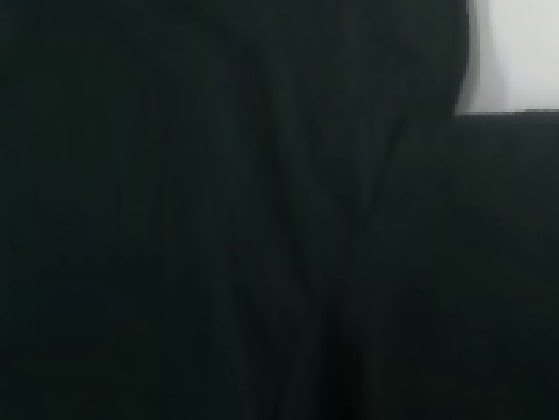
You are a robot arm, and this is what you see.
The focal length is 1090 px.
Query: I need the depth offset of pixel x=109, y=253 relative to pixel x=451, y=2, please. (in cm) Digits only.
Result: 4.7
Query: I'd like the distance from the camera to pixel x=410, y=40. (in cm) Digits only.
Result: 28.8
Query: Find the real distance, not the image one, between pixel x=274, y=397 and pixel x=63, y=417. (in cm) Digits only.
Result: 7.7
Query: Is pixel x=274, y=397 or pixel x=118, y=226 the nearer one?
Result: pixel x=274, y=397
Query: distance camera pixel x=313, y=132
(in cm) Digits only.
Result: 29.6
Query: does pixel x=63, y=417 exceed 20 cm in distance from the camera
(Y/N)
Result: Y
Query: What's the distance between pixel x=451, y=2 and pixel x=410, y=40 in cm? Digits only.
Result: 1.4
